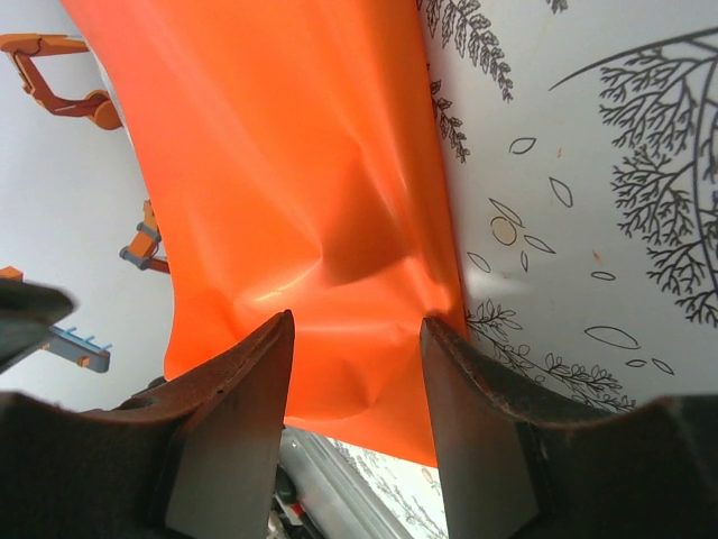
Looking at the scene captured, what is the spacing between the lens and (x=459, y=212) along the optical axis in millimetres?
113

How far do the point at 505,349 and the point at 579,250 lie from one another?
43 mm

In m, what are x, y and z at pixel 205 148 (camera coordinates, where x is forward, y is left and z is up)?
(0.178, 0.063, 0.048)

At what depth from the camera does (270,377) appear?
11.1 cm

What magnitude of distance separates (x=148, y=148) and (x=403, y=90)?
0.15 m

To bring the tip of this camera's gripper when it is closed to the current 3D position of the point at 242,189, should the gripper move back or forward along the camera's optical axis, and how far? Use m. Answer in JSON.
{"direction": "forward", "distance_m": 0.023}

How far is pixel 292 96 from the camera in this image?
129 millimetres

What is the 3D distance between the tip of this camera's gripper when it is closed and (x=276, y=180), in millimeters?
57

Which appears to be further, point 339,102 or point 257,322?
point 257,322

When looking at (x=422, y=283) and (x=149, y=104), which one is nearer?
(x=422, y=283)

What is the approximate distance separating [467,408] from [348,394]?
0.09 metres

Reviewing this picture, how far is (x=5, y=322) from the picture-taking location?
205 millimetres

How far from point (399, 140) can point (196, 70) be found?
3.77 inches

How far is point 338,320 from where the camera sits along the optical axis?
6.44 inches

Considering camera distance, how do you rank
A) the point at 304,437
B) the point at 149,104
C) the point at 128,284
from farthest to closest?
the point at 128,284 → the point at 304,437 → the point at 149,104

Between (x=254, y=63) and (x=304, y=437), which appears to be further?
(x=304, y=437)

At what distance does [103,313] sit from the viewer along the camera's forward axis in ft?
2.58

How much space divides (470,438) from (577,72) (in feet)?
0.22

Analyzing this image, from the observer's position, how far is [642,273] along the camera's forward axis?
79mm

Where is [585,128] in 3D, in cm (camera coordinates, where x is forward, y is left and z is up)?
(7.6, -3.9, 2.4)

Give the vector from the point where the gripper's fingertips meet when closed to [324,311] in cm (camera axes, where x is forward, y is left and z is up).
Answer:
(1.5, 1.2, 0.3)

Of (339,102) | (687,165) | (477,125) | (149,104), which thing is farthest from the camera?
(149,104)

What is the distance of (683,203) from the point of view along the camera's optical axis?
68 millimetres

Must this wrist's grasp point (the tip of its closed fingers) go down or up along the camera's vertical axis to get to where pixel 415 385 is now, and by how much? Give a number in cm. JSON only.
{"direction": "down", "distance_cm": 2.2}

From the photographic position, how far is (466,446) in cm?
8.6

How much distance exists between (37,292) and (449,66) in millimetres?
233

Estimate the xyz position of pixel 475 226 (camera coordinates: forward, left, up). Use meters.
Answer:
(0.111, -0.029, 0.010)
